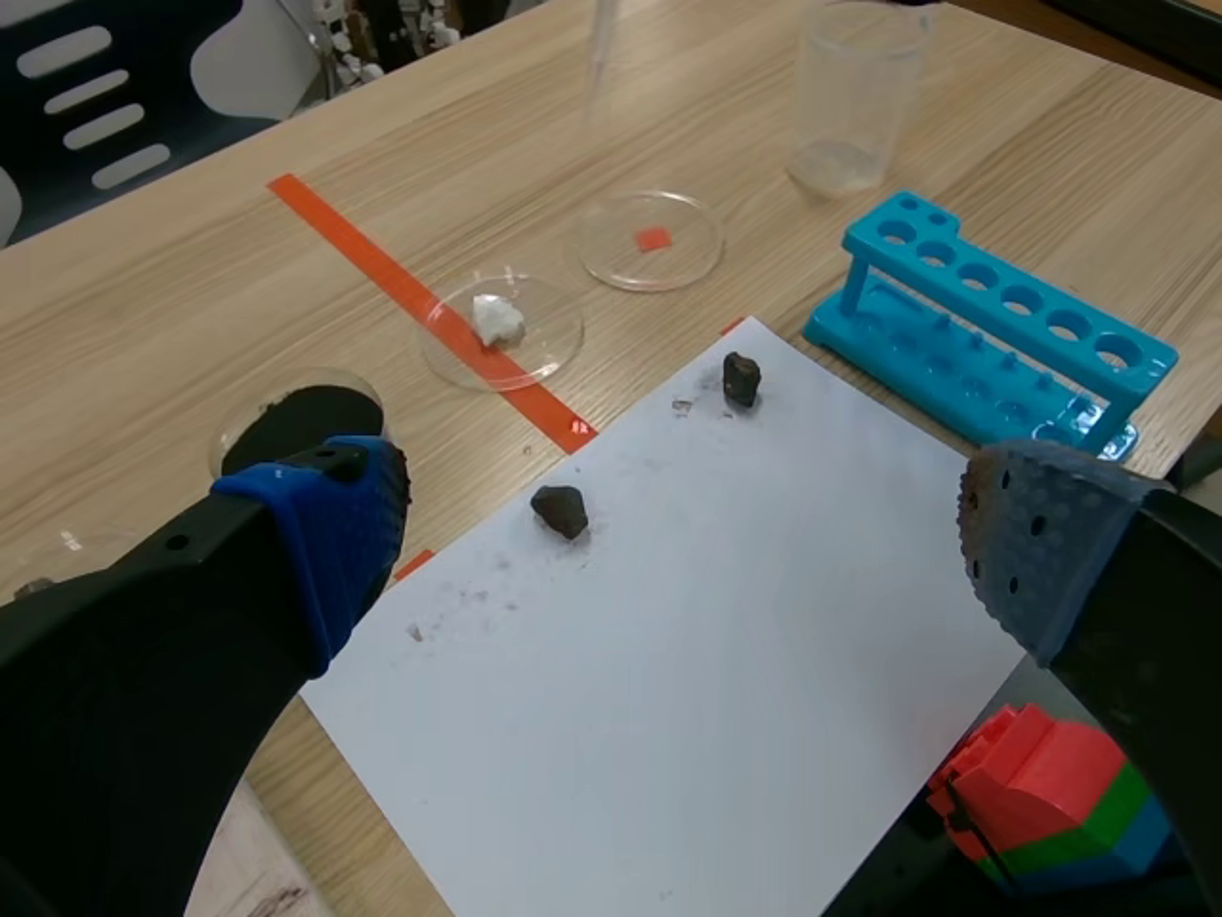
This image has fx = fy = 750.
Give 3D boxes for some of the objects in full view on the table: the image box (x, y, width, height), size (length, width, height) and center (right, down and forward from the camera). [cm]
1. blue test tube rack: [804, 191, 374, 269], [16.2, 8.0, 7.2], [18.8, -6.2, 36.9] cm

